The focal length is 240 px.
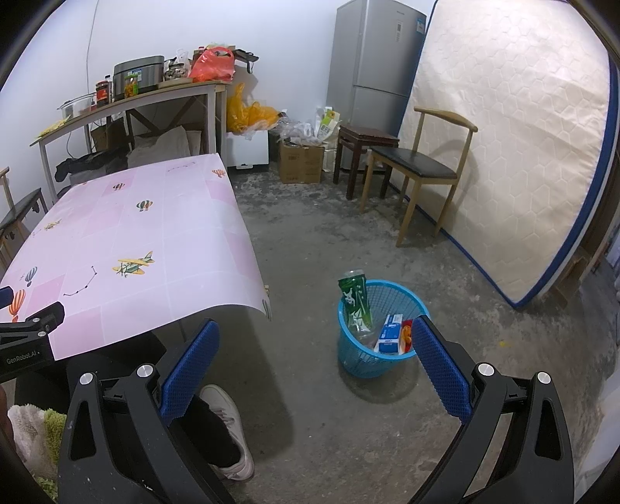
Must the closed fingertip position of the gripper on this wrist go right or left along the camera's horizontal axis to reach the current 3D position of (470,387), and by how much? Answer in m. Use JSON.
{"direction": "right", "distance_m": 0.052}

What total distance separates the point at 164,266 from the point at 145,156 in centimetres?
137.6

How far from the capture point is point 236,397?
533 millimetres

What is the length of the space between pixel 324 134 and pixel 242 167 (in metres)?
0.70

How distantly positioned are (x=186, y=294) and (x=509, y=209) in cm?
128.3

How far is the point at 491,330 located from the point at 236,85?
2215 mm

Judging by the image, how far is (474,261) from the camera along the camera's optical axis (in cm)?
111.3

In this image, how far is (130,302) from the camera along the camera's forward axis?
0.21 m

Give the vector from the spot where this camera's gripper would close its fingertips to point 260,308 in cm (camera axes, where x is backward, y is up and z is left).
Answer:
(-15.4, -2.6, 7.0)

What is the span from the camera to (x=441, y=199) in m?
1.30

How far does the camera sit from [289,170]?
1560 millimetres

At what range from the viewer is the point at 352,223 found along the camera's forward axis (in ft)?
4.17

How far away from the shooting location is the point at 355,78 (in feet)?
4.55

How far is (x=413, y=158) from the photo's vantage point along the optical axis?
106.3 cm

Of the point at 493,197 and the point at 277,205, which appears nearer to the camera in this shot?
the point at 493,197

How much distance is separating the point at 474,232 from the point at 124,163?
206.9cm

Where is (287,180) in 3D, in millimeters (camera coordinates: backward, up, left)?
(-1608, 547, 203)

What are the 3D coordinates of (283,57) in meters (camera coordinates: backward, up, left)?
(-1.586, 1.847, 0.300)

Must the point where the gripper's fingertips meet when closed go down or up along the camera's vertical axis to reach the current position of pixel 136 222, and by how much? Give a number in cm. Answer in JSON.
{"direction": "up", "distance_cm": 10.0}

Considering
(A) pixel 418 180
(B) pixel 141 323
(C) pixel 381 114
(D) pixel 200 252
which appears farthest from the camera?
(C) pixel 381 114

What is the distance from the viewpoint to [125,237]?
0.30m

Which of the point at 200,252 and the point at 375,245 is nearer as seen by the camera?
the point at 200,252

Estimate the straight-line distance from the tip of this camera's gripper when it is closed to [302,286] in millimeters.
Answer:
761

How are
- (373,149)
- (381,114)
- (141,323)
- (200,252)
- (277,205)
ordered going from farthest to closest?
(381,114)
(277,205)
(373,149)
(200,252)
(141,323)

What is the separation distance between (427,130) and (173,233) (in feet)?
5.29

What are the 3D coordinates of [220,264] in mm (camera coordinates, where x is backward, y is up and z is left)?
(-278, -8, 119)
